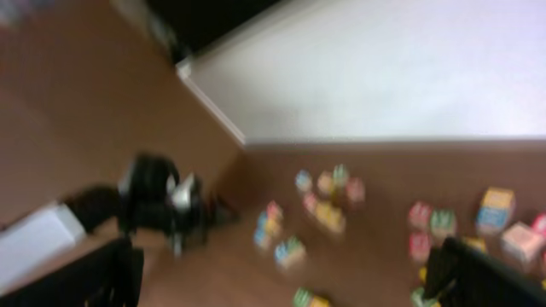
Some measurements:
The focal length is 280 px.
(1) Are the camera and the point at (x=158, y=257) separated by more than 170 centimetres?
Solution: no
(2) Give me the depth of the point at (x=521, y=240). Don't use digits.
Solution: thirty-seven centimetres
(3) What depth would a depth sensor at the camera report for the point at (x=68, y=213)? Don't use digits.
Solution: thirty-six centimetres
